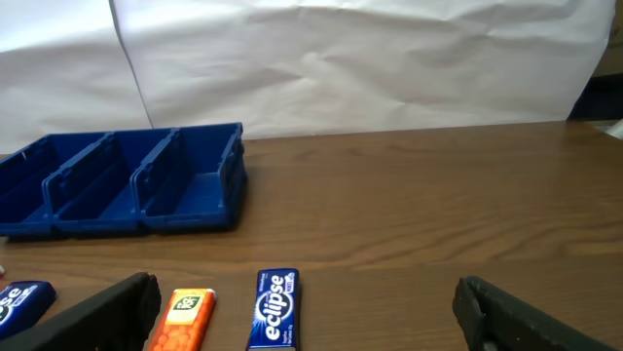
Give the vertical distance between the gripper's pointing direction and the blue pack at 277,303 in the hand-mounted camera view.
Offset is 14.1 centimeters down.
Determine whether the blue plastic three-compartment tray at 74,201 is within 70 centimeters of the end-effector fingertips. True or false?
True
Is the blue pack at 277,303 on the gripper's right or left side?
For the blue pack at 277,303, it's left.
Ignoring left-right and up-down, how far ahead of the fingers along the gripper's pointing direction is the blue pack at 277,303?
Roughly 10.9 centimeters ahead of the tips.
